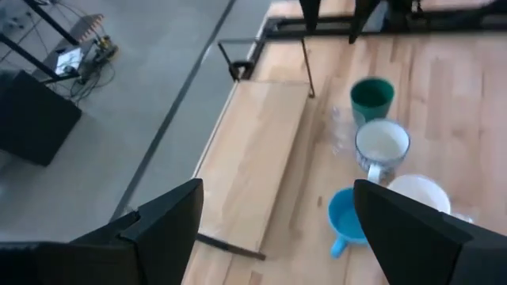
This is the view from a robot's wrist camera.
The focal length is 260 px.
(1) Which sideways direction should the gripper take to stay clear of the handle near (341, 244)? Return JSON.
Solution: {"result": "left"}
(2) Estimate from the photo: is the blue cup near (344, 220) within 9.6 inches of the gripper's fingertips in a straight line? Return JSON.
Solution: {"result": false}
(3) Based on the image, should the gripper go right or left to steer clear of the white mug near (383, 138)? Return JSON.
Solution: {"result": "left"}
